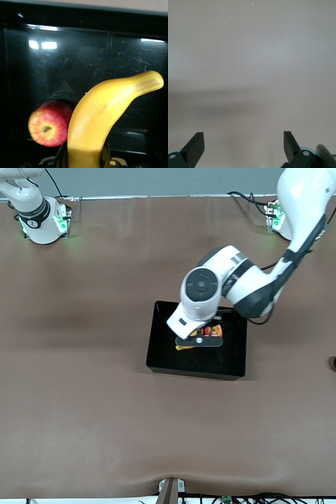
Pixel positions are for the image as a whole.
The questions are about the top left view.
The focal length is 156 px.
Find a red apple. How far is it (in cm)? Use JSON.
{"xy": [49, 123], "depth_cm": 23.2}
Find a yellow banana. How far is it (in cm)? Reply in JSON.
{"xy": [102, 116], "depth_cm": 13.0}
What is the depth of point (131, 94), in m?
0.131
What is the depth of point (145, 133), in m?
0.295
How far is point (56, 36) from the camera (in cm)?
25.7
